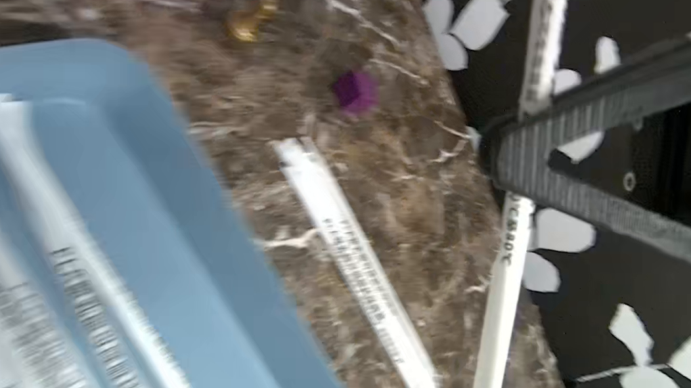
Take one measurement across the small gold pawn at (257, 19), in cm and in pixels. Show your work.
Real size: about 3.8 cm
Edge pixels: (229, 32), (275, 12)
Apparent size = sqrt((275 - 229)^2 + (32 - 12)^2) = 50 px
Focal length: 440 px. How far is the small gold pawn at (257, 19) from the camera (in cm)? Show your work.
Depth = focal length * real size / apparent size = 440 * 3.8 / 50 = 33.4 cm
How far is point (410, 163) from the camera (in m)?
0.51
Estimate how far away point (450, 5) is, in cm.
75.0
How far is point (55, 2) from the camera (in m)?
0.24
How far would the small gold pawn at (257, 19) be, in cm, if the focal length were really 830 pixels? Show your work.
Depth = focal length * real size / apparent size = 830 * 3.8 / 50 = 63.1 cm
